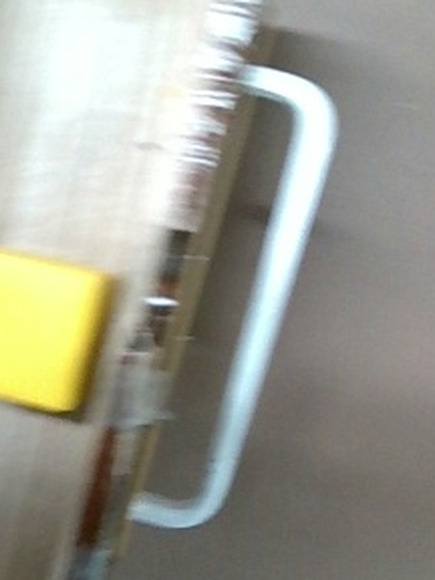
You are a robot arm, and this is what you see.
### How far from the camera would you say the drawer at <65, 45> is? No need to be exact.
12 inches

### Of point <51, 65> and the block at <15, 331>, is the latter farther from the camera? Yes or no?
no

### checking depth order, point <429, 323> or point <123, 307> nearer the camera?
point <123, 307>

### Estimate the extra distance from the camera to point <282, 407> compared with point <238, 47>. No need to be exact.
7 inches

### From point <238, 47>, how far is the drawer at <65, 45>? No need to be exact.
3 inches

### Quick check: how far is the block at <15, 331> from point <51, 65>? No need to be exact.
4 inches

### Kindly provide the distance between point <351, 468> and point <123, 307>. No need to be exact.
8 inches

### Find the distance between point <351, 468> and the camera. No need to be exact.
17 inches

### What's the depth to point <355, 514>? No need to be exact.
17 inches

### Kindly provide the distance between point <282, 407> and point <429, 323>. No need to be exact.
4 inches

